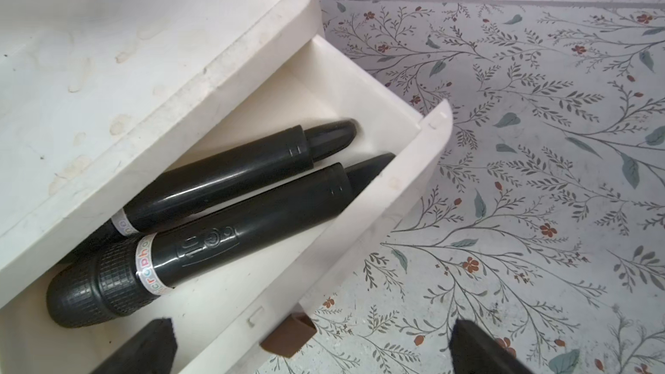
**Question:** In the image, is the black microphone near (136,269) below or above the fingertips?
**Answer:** above

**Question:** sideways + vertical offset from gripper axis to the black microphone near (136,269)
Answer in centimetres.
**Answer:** left: 10.9 cm, down: 4.0 cm

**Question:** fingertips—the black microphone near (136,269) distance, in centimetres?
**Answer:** 13.5 cm

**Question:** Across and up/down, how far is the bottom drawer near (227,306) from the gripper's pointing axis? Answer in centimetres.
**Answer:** left: 5.9 cm, down: 7.6 cm

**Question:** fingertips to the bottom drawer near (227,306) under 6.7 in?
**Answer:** yes

